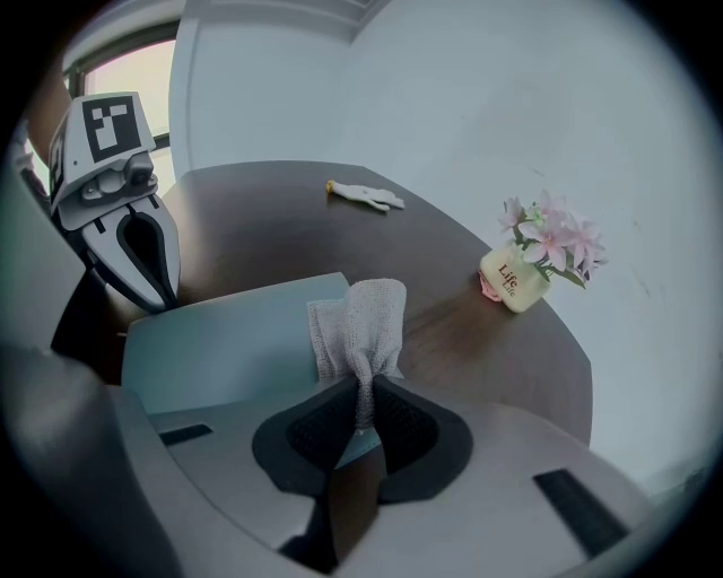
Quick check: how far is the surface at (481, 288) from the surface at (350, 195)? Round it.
approx 35 cm
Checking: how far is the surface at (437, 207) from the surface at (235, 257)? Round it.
They're about 63 cm apart.
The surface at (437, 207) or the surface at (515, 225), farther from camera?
The surface at (437, 207), by depth.
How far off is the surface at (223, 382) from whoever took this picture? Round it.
Roughly 9 cm.
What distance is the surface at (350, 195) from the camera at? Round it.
Around 38 cm.
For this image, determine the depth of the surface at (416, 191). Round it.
Approximately 62 cm.
